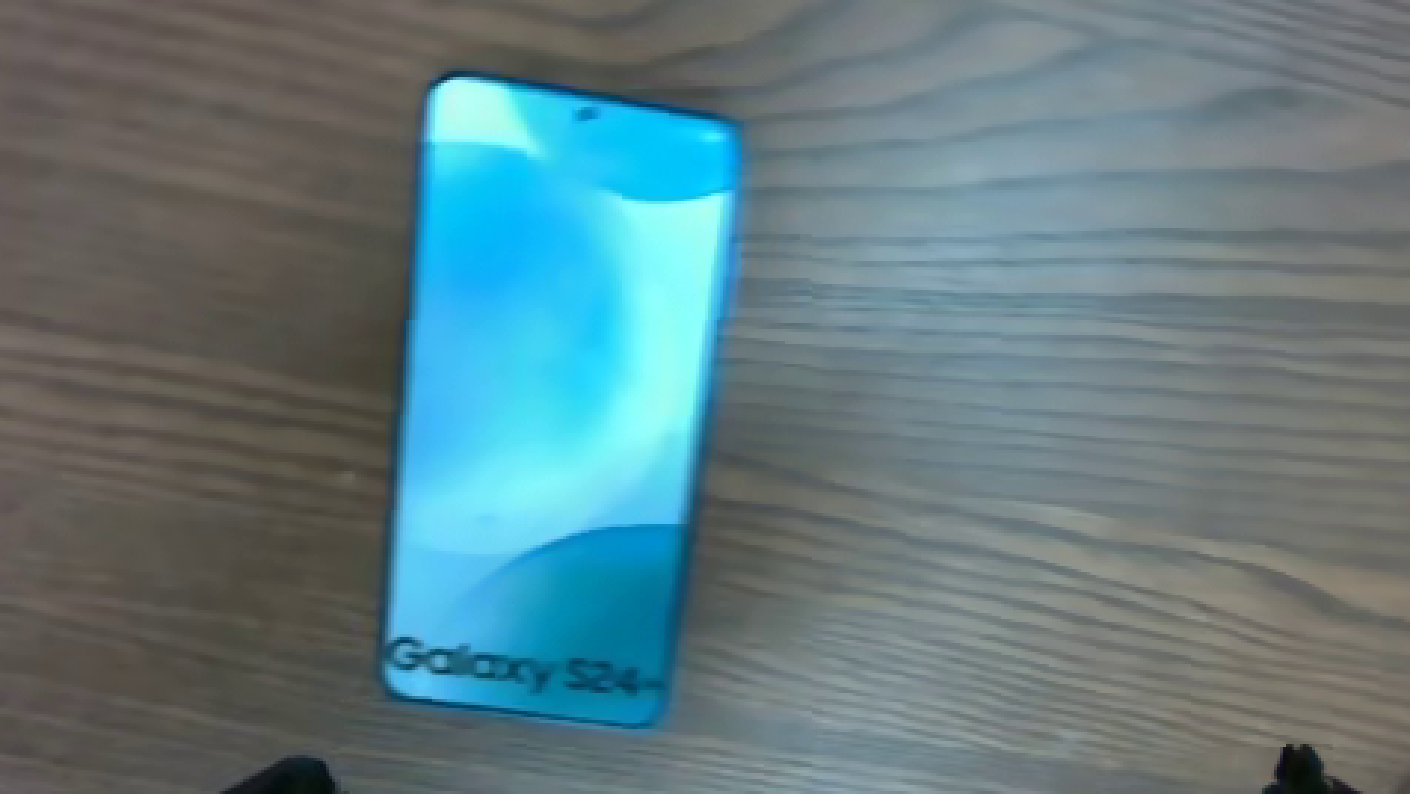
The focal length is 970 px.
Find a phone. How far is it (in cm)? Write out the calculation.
Position in the image: (561, 401)
Opposite edges: (535, 714), (586, 96)
Span in pixels = √((586 − 535)² + (714 − 96)²) = 620 px
True span ≈ 15.6 cm
Depth = focal length × true span ÷ span in pixels = 970 × 15.6 ÷ 620 = 24.4 cm
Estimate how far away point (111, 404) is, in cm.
24.1
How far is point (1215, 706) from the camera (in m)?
0.28
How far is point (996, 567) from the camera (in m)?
0.27
